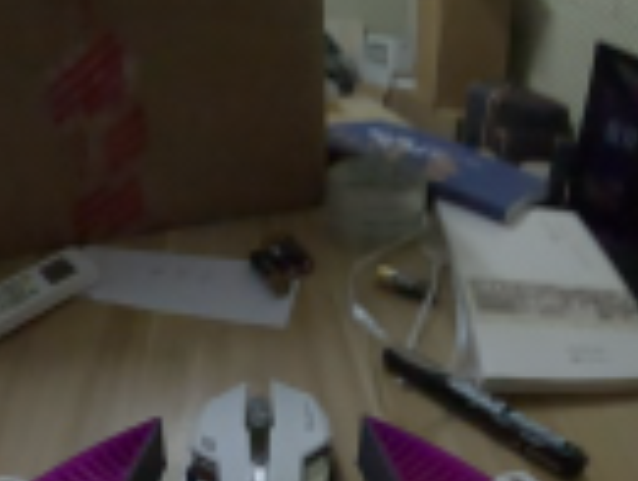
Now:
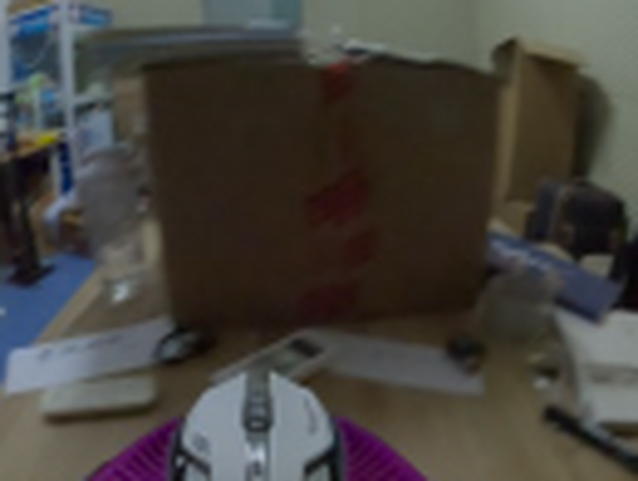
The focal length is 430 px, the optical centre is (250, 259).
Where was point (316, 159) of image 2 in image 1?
[53, 39]
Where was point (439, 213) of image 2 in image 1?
[234, 82]
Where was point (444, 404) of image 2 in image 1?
[219, 341]
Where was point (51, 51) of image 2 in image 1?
out of view
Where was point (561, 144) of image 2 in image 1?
[493, 49]
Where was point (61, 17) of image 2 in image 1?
out of view
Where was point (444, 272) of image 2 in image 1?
[260, 161]
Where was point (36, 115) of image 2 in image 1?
out of view
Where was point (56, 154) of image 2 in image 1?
out of view
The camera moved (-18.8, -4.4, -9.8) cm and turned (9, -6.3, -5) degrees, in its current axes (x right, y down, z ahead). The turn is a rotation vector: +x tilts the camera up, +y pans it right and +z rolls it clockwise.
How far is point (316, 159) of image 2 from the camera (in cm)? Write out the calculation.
Match in image 1: (53, 39)
Lens distortion: too large to triangulate
Depth ~ 44.3 cm
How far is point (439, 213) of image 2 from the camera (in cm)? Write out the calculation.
Match in image 1: (234, 82)
Lens distortion: too large to triangulate
Depth ~ 47.7 cm
